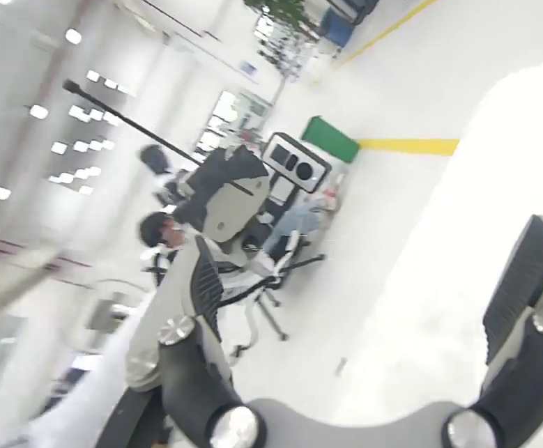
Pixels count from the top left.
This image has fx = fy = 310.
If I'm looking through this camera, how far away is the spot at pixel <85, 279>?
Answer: 703.5cm
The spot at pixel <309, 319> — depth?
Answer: 222.3cm
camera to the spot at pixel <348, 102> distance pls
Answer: 352.2cm
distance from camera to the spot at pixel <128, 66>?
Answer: 696.5cm
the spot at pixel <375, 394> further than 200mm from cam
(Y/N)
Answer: Y
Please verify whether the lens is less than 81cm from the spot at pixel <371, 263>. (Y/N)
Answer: N
